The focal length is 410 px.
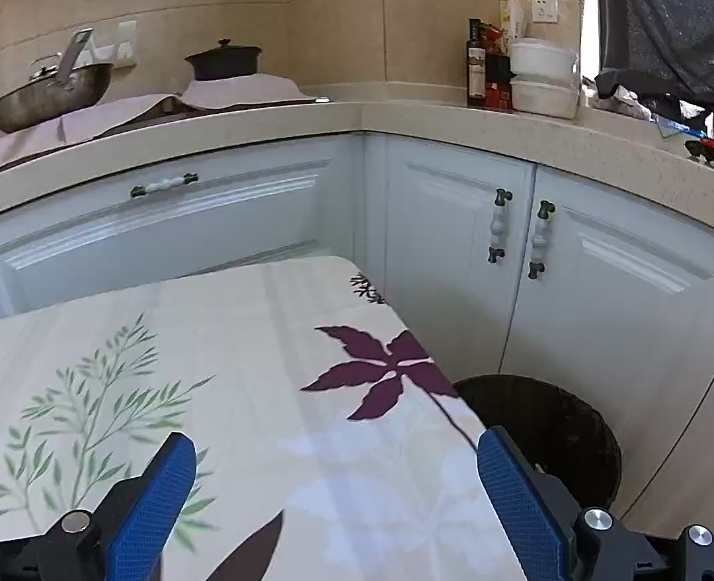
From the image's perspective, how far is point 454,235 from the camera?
2.284 ft

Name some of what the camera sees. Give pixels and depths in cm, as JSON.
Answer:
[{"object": "bin", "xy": [548, 435], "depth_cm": 53.4}, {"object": "floral cloth", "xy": [131, 415], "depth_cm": 25.2}, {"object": "black pot", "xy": [224, 61], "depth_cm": 80.8}, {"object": "wok", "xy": [49, 98], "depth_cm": 55.5}]

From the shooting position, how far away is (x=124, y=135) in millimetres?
529

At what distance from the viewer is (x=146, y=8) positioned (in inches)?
33.23

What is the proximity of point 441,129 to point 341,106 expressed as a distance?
225mm

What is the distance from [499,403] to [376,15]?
34.11 inches

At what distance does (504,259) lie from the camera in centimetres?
61.7

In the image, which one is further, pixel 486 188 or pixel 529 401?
pixel 486 188

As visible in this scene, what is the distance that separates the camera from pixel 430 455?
0.747 ft

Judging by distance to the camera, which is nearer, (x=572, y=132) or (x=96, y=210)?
(x=572, y=132)

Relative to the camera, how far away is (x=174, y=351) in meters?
0.325

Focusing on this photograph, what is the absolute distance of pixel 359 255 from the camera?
93.4 cm

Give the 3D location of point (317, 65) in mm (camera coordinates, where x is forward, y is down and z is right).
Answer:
(1059, -663, -106)

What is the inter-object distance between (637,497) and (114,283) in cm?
95.2

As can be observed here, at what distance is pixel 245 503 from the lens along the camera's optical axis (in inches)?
7.70

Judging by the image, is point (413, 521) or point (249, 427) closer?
point (413, 521)

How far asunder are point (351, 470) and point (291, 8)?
1334mm

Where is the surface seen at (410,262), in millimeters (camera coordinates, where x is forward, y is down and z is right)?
(819, -58, 108)
